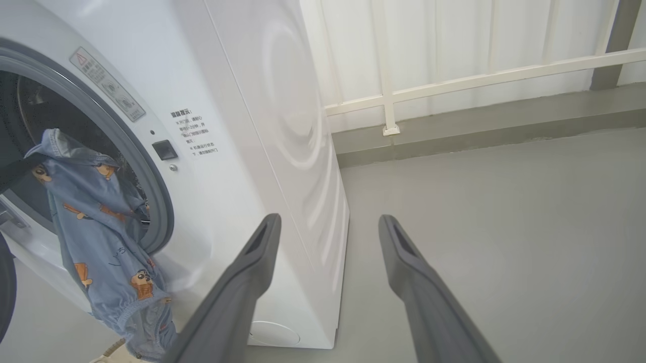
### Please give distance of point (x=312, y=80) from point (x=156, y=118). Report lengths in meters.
Best guess: 0.388 meters.

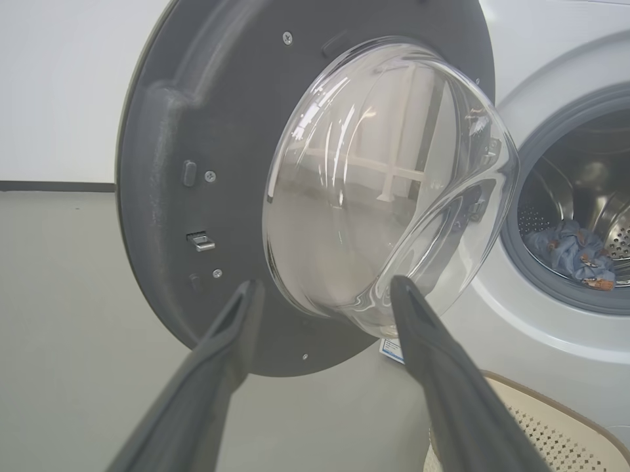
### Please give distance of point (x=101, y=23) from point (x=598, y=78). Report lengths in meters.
Best guess: 1.587 meters.

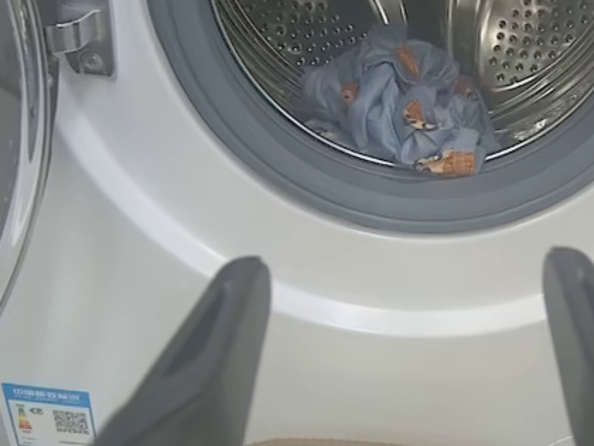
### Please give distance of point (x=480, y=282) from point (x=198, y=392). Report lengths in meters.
Best guess: 0.434 meters.

